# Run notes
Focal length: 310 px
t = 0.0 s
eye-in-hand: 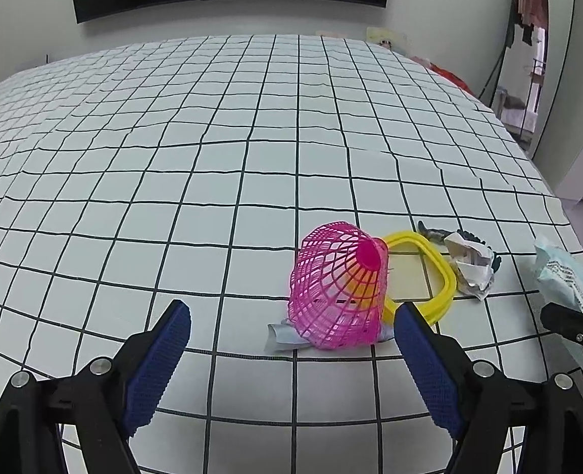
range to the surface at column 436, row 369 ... 77 millimetres
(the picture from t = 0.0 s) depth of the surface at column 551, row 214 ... 254 millimetres
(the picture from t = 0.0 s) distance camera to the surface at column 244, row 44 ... 481 millimetres
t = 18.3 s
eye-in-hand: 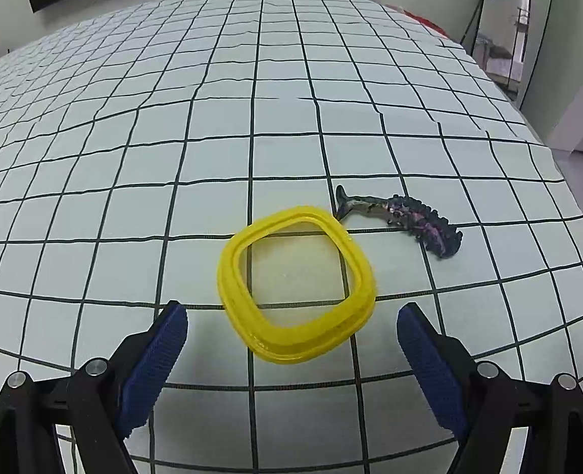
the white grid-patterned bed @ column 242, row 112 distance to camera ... 210 millimetres
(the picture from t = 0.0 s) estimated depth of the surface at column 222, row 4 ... 1014 millimetres
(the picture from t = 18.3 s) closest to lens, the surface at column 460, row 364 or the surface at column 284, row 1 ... the surface at column 460, row 364
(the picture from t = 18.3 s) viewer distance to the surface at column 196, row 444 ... 108 millimetres
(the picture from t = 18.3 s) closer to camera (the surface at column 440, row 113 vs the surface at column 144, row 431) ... the surface at column 144, row 431
